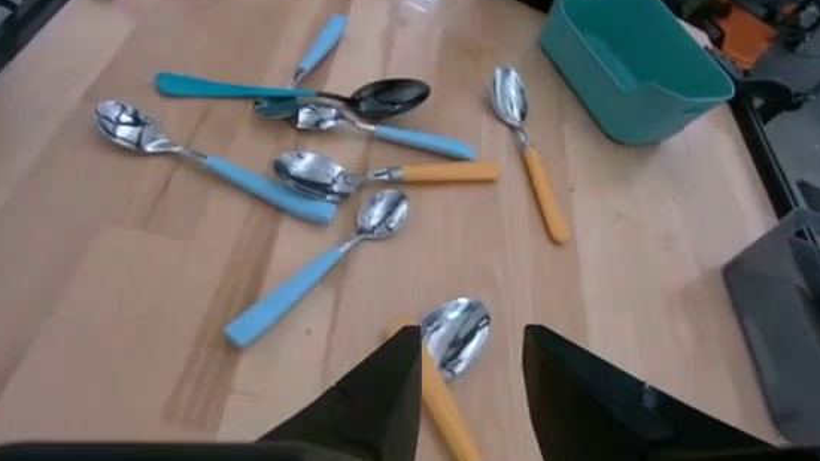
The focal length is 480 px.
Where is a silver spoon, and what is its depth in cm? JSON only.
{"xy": [383, 212], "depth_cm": 33.5}
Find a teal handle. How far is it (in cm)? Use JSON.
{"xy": [254, 322], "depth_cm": 26.3}
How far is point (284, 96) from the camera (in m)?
0.361
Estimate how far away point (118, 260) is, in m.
0.260
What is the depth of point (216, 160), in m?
0.309
